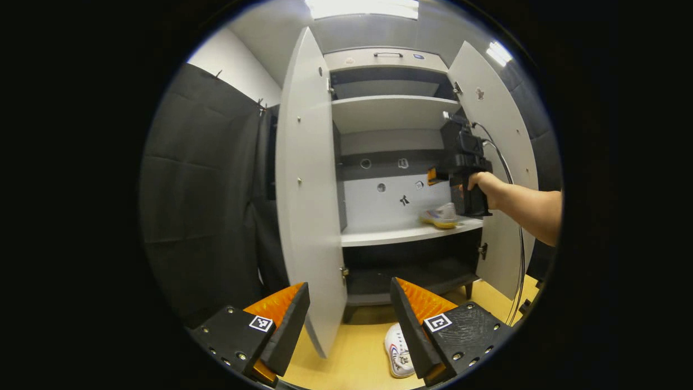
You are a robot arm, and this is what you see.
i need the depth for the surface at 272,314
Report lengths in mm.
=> That's 79 millimeters.
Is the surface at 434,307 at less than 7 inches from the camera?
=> Yes
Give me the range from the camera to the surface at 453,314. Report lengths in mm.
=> Depth: 61 millimeters.
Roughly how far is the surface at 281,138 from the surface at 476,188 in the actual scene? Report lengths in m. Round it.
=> Around 0.34 meters.
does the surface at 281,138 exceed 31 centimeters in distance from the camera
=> No
